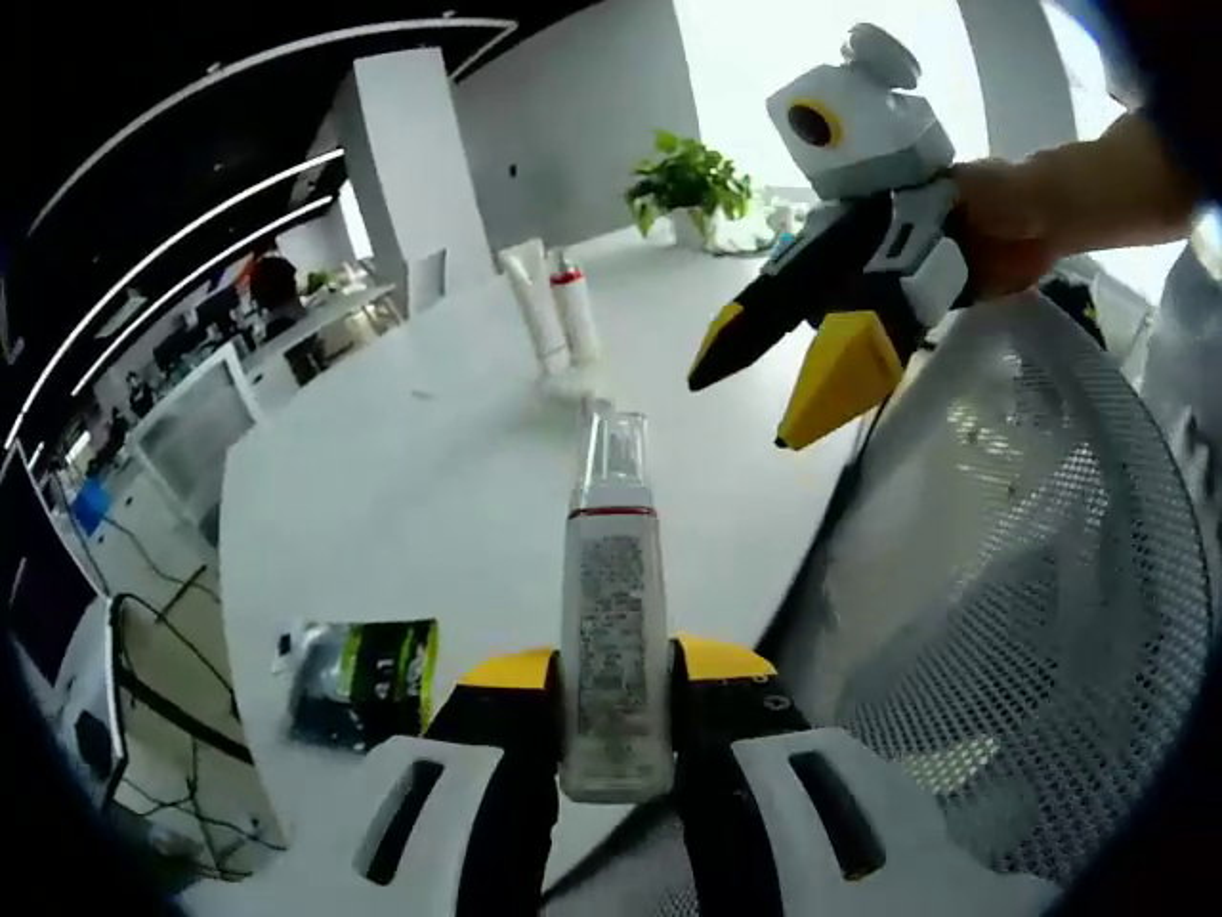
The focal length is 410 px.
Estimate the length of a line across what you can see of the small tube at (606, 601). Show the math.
Physical size ~ 2.4 cm
Opposite edges: (564, 601), (663, 601)
Apparent size = 663 - 564 = 99 px
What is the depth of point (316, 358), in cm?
326.8
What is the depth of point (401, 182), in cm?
201.0
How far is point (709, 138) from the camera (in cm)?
190.0
